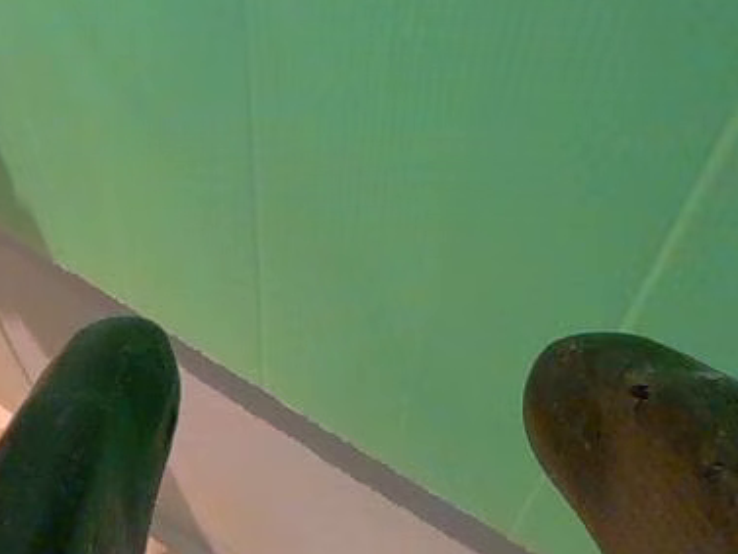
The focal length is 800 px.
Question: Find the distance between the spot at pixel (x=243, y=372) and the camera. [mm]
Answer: 336mm

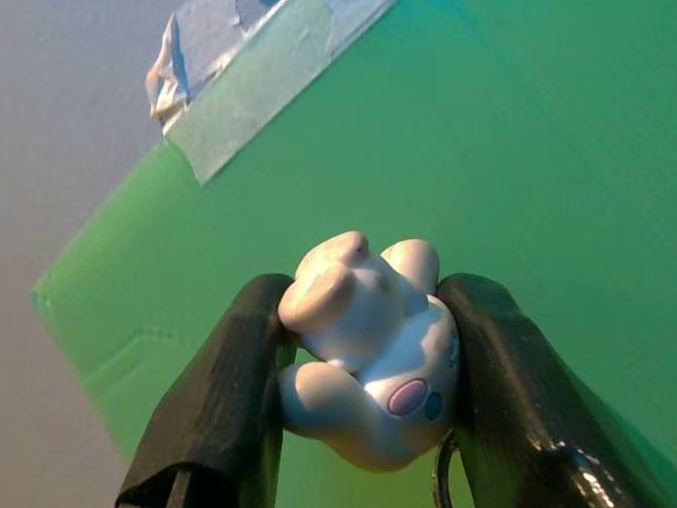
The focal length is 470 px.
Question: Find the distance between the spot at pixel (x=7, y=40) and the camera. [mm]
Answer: 162mm

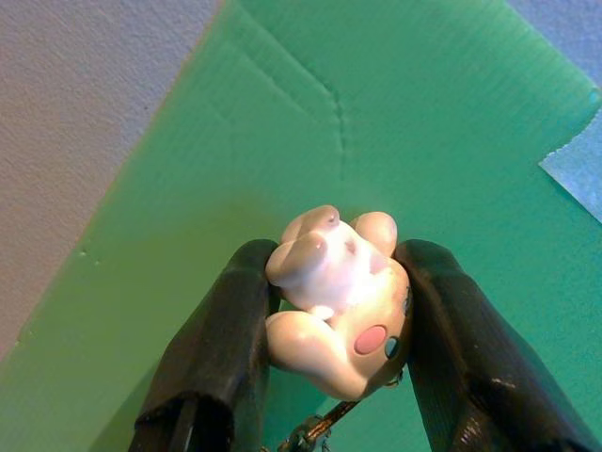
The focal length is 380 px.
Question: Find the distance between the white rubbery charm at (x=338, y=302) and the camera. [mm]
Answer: 78mm

